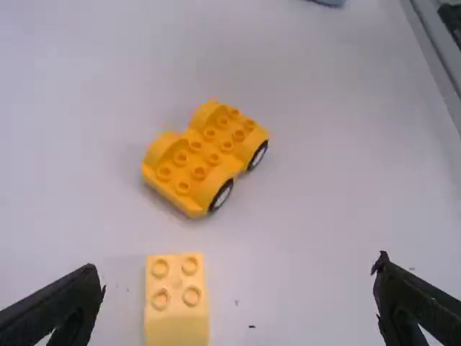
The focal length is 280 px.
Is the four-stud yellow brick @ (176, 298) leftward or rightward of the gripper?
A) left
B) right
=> A) left
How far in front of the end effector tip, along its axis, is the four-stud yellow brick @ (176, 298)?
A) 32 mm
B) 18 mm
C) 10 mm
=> A) 32 mm
